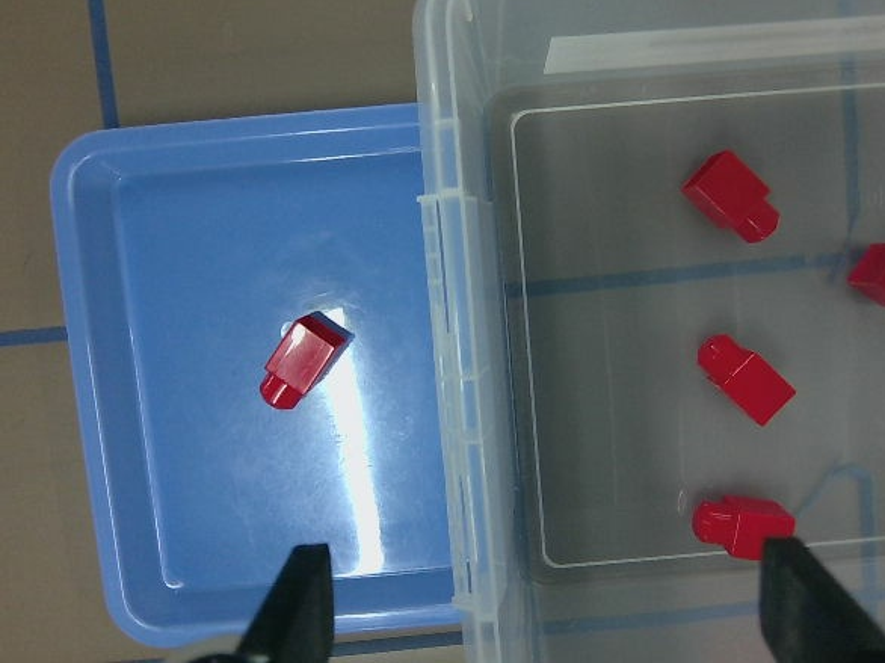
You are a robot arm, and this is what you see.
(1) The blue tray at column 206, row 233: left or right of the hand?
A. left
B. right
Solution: A.
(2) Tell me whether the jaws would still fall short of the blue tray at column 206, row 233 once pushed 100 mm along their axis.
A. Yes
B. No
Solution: A.
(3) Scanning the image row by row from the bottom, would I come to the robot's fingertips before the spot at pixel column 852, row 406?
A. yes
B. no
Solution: A.
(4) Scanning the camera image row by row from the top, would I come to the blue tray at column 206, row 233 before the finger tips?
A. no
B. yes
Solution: B.
